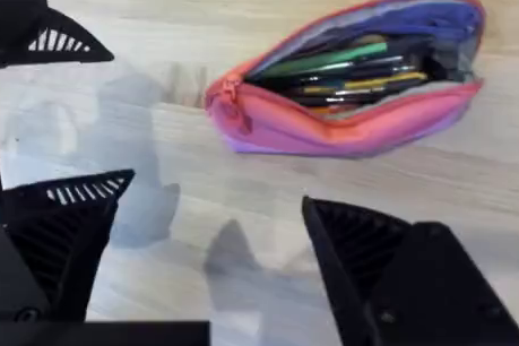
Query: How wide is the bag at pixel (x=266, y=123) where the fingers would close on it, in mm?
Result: 115
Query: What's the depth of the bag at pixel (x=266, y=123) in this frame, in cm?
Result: 34.6
